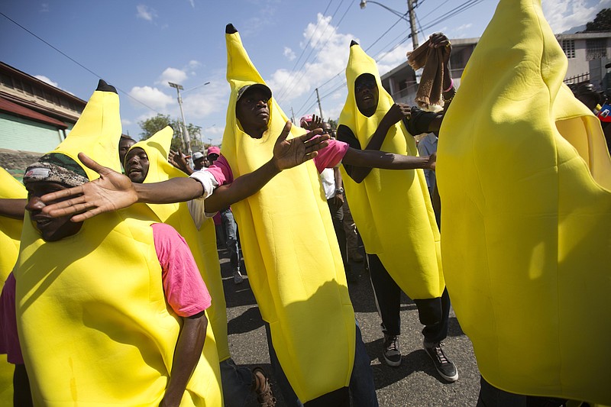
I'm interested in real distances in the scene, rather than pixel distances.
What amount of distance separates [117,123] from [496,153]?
169 cm

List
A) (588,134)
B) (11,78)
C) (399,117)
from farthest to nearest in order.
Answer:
(11,78) > (399,117) > (588,134)

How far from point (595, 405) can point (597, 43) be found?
3300 cm

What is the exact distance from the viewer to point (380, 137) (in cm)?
216

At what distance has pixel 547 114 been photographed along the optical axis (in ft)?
2.83

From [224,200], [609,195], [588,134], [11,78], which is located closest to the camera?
[609,195]

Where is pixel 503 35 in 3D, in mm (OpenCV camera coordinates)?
(660, -560, 979)

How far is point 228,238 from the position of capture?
206 inches

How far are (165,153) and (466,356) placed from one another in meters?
2.90

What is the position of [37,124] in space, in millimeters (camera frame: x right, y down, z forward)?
(-11232, -3291, 12305)

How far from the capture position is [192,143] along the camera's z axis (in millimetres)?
44875

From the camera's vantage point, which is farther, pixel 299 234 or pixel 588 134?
pixel 299 234

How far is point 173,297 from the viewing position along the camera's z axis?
125 cm

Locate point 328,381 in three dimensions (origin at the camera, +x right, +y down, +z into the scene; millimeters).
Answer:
(111, 876, 1447)

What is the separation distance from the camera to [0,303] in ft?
4.48

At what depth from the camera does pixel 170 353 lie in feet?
4.07

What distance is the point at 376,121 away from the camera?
2.34 meters

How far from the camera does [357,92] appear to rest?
7.85 ft

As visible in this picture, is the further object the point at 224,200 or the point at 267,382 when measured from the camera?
the point at 267,382

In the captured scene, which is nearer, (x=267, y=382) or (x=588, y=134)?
(x=588, y=134)

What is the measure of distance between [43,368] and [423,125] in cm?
251

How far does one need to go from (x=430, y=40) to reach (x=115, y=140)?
2219mm

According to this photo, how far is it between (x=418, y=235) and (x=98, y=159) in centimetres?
199
